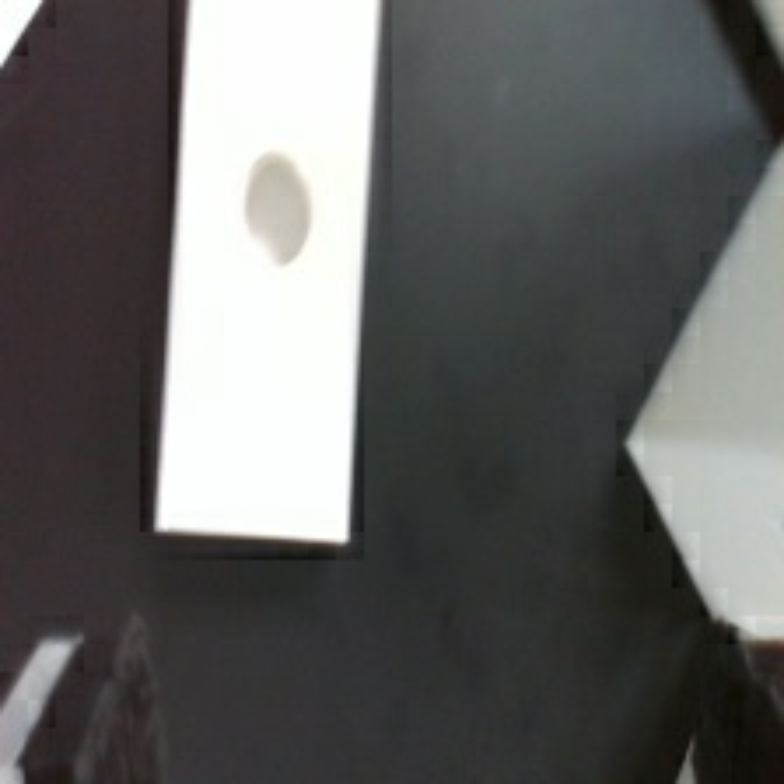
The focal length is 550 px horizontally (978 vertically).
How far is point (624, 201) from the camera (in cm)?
23.3
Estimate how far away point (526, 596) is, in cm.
22.2
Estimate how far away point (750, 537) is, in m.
0.240
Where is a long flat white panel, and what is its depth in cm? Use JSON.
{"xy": [264, 281], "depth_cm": 17.6}
